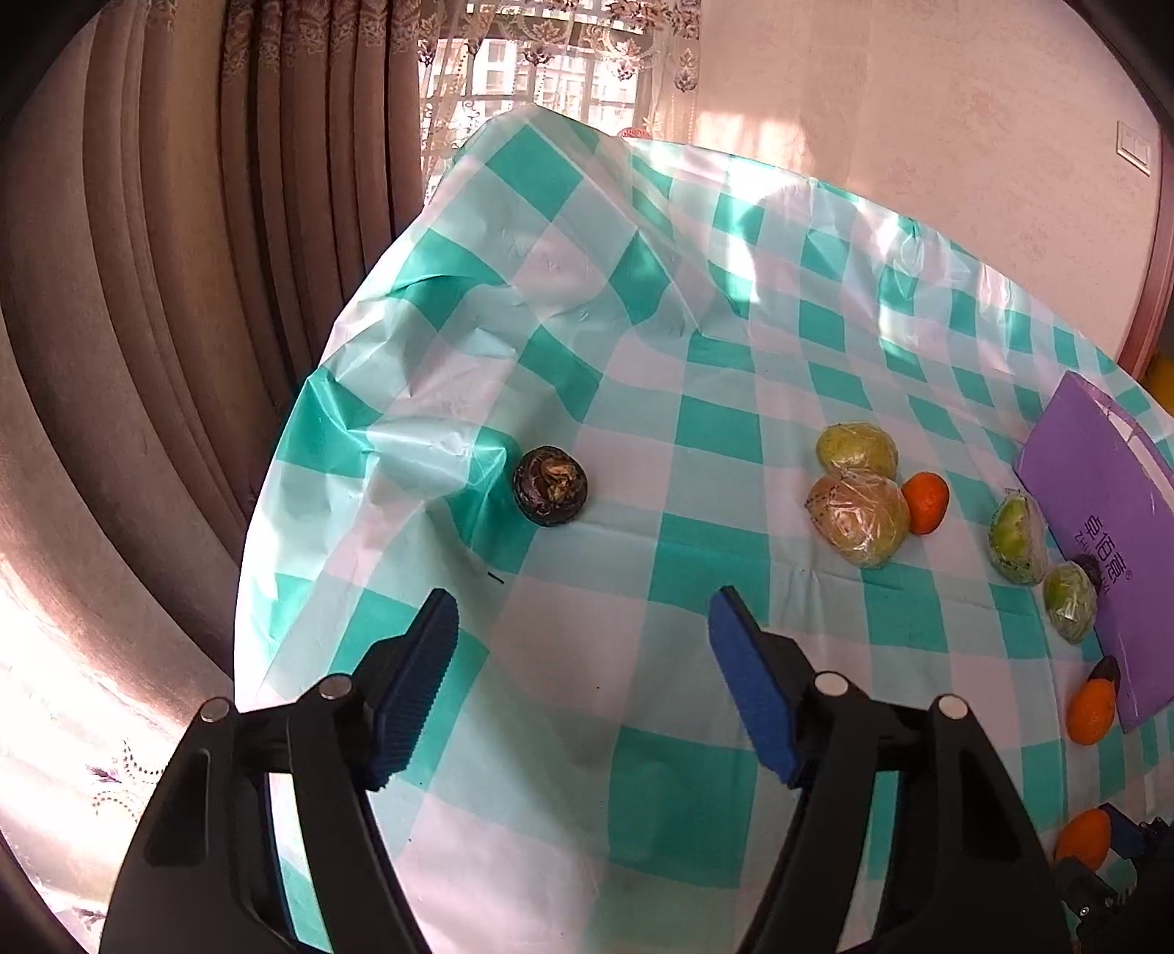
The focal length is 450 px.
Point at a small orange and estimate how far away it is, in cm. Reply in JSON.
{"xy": [927, 494], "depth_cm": 21.0}
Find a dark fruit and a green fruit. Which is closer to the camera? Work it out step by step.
Dark fruit: at (548, 478), depth ≈ 20.6 cm
Green fruit: at (858, 445), depth ≈ 24.7 cm
Comparison: 20.6 < 24.7
Closer to the camera: dark fruit
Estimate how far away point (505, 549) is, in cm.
20.4
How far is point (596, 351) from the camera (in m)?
0.317
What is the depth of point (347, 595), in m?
0.156
